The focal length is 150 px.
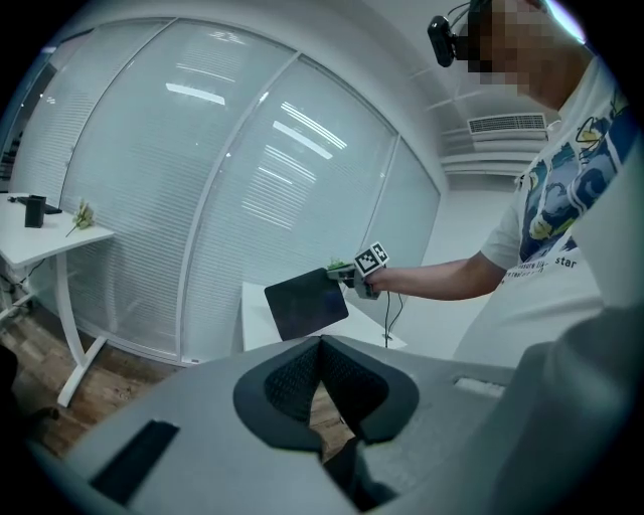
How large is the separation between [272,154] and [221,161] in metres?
0.291

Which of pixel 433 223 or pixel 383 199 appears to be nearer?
pixel 383 199

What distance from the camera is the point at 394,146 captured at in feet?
3.898

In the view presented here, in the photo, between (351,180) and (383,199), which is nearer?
(351,180)

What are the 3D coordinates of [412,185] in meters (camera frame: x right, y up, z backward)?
(0.964, 0.779, -1.406)

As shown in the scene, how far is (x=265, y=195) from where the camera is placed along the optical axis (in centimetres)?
82.1

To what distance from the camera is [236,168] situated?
2.324 feet

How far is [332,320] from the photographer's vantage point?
1.617 feet

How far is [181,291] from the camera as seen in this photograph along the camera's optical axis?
2.205 feet

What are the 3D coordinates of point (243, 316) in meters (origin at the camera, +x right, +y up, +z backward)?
(-0.306, -0.227, -0.528)

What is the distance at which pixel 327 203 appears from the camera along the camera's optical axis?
101.6 cm

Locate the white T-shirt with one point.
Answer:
(543, 284)

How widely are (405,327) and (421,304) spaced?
1.288 feet

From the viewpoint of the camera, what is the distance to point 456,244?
5.440ft

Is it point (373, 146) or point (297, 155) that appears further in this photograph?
point (373, 146)

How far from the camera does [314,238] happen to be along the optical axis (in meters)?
1.026

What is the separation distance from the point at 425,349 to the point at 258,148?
265.0 cm

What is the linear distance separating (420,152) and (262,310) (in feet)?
7.075
